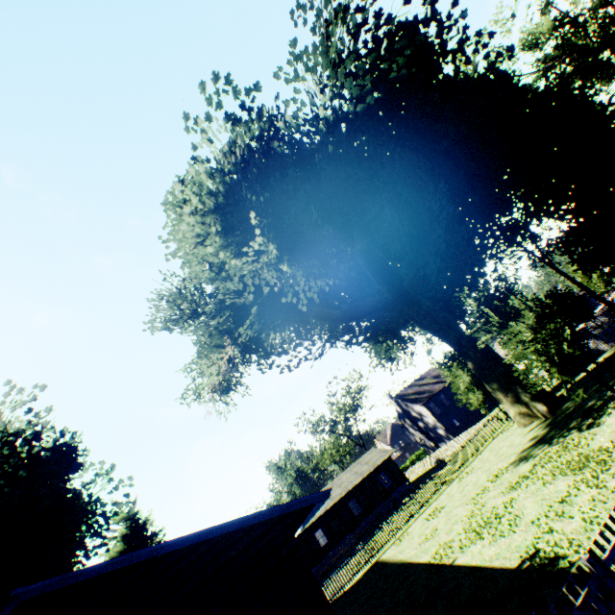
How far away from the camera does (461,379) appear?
27672mm

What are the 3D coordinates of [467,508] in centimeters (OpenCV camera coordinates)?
(844, 1062, 1622)

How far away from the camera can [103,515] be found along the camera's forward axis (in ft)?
74.6

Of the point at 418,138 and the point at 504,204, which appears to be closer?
the point at 418,138

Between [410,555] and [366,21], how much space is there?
26206 mm

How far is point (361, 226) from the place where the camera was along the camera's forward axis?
2292 cm

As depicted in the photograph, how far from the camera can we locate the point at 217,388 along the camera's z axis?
1134 inches

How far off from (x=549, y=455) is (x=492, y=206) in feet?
50.6

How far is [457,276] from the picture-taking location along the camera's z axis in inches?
845

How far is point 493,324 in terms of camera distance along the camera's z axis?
569 inches

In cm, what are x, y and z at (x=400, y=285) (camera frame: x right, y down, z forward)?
(717, -167, 2377)

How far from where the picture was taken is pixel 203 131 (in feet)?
84.5

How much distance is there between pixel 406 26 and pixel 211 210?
13149 mm

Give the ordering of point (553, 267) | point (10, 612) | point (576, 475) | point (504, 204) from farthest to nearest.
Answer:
point (553, 267)
point (504, 204)
point (576, 475)
point (10, 612)

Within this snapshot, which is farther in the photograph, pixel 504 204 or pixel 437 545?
pixel 504 204

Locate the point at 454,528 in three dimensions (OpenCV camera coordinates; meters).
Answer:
(7.29, 10.97, 15.29)

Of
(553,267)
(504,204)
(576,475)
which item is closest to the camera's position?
(576,475)

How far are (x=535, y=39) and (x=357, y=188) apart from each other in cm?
1987

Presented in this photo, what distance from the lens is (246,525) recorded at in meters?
7.22

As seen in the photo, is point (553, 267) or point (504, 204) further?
point (553, 267)

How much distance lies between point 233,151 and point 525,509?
2568 cm

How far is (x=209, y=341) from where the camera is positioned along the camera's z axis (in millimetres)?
30484

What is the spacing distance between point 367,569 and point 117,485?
19867mm
